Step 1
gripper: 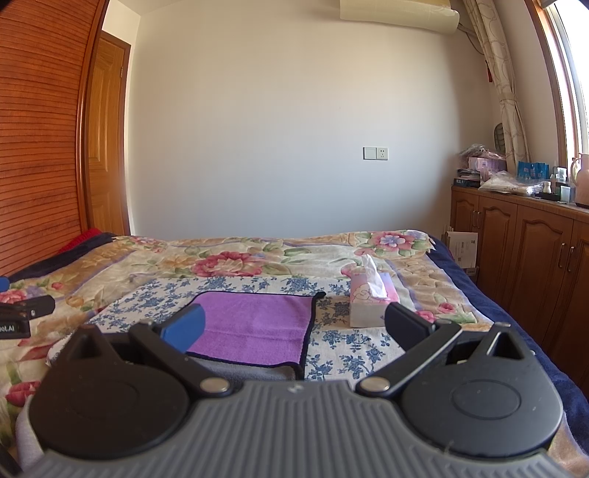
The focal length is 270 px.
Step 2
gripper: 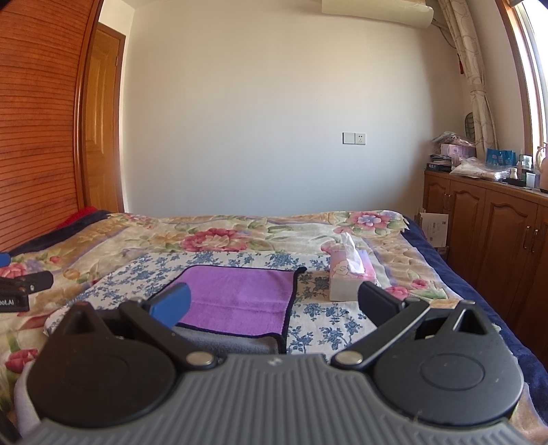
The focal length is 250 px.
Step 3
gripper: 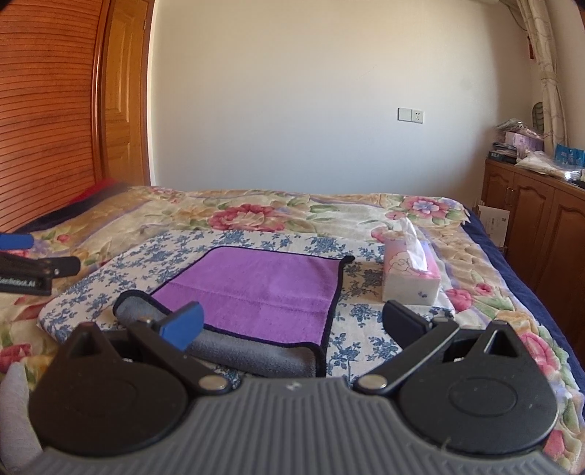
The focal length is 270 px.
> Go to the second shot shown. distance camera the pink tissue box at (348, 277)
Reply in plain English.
Maybe 0.47 meters.
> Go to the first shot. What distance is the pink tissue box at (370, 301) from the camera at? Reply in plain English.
It's 0.48 meters away.
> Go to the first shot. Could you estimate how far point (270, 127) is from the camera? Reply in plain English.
Somewhere near 1.78 meters.
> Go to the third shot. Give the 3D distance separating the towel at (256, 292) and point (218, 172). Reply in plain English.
About 1.69 meters apart.
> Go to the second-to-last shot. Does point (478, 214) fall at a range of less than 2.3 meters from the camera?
Yes.
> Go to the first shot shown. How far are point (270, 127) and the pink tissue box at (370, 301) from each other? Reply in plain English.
1.62 meters
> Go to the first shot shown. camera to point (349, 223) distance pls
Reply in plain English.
1.90 meters or so.
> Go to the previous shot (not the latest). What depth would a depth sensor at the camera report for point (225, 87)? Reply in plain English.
Approximately 1.72 meters.
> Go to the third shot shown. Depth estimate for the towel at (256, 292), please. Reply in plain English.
Looks like 0.43 meters.
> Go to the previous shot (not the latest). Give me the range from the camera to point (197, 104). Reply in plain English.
1.77 meters.
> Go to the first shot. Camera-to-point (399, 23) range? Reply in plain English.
I'd say 1.43 meters.
